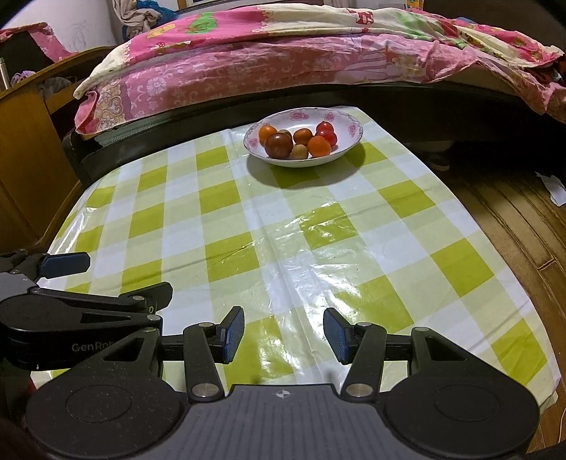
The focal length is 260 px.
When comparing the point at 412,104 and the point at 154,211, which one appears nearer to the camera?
the point at 154,211

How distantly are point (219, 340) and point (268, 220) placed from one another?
22.3 cm

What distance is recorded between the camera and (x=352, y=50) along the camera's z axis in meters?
0.398

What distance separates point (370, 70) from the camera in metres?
0.429

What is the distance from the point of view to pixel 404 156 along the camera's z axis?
1.139ft

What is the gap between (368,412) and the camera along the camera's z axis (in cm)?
4.8

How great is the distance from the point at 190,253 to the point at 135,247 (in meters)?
0.090

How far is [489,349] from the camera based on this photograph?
167 mm

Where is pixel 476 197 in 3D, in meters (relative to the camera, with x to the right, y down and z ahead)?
(0.621, -0.171, 0.676)

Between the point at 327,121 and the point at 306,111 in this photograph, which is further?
the point at 306,111

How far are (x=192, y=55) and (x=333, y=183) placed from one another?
38.4 centimetres

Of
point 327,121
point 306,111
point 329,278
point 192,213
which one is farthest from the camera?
point 306,111

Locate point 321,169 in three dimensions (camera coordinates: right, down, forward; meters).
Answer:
(0.051, -0.113, 0.356)

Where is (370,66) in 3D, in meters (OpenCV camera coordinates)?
(0.175, -0.377, 0.423)

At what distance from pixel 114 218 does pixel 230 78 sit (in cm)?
32.4

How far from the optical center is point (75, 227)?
0.338 m

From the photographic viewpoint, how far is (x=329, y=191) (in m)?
0.324

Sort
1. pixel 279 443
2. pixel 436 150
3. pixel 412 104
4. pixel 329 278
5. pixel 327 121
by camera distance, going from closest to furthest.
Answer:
pixel 279 443
pixel 329 278
pixel 327 121
pixel 412 104
pixel 436 150

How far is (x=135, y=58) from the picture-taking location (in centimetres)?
35.7

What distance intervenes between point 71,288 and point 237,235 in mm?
252

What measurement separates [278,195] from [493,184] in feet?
2.842

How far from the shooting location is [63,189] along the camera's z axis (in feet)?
2.309

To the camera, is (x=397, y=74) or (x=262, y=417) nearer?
(x=262, y=417)
